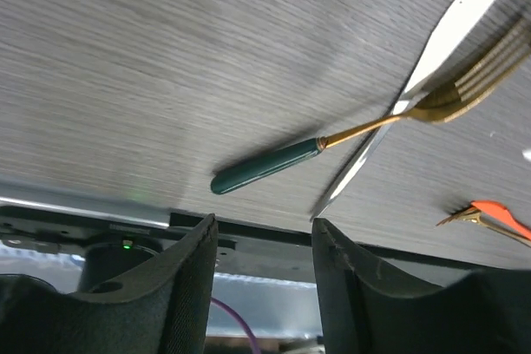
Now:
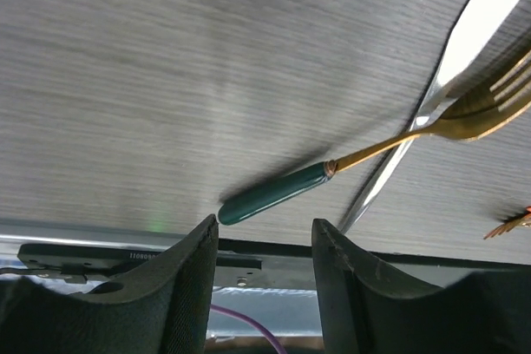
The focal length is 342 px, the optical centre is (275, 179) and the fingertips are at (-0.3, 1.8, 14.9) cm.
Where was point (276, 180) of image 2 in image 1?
[270, 154]
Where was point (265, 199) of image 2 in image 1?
[256, 171]
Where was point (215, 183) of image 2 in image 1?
[213, 152]
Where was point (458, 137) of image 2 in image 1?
[429, 122]
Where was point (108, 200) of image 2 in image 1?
[106, 162]
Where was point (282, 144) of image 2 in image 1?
[282, 118]
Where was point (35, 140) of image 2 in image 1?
[55, 89]
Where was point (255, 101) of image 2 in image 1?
[266, 74]
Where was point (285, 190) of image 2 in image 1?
[276, 164]
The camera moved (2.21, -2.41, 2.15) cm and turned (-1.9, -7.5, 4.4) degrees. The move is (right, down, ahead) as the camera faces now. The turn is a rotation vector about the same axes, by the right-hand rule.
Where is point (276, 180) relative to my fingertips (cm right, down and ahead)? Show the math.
Match in image 1: (270, 154)
Lens distortion: small
Corrected for the turn = (270, 154) rotated by (1.9, 7.5, -4.4) degrees = (313, 141)
Disparity in y = 141 − 180 = -39 px
Pixels from centre = 141 − 179 = -38 px
Depth = (focal length × move down − pixels from centre × move ahead) / disparity = (342 × (-2.41) − (-38) × 2.15) / (-39) = (-824.22 − (-81.7)) / (-39) = -742.52 / (-39) = 19.0 cm
Right of the camera = (x − centre x) × depth / focal length = (276 − 275) × 19.0 / 342 = 0.1 cm
Down from the camera = (y − centre y) × depth / focal length = (180 − 179) × 19.0 / 342 = 0.1 cm
From the fingertips = (right, down, depth) − fingertips = (0.1, 0.1, 19.0) − (-0.3, 1.8, 14.9) = (0.4, -1.7, 4.1) cm
Between the fingers? no
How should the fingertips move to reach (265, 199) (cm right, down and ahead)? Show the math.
Match in image 1: (256, 171)
Lens distortion: small
Corrected for the turn = (256, 171) rotated by (1.9, 7.5, -4.4) degrees = (300, 159)
Disparity in y = 159 − 199 = -40 px
Pixels from centre = 159 − 179 = -20 px
Depth = (focal length × move down − pixels from centre × move ahead) / disparity = (342 × (-2.41) − (-20) × 2.15) / (-40) = (-824.22 − (-43)) / (-40) = -781.22 / (-40) = 19.5 cm
Right of the camera = (x − centre x) × depth / focal length = (265 − 275) × 19.5 / 342 = -0.6 cm
Down from the camera = (y − centre y) × depth / focal length = (199 − 179) × 19.5 / 342 = 1.1 cm
From the fingertips = (right, down, depth) − fingertips = (-0.6, 1.1, 19.5) − (-0.3, 1.8, 14.9) = (-0.3, -0.7, 4.6) cm
Between the fingers? no
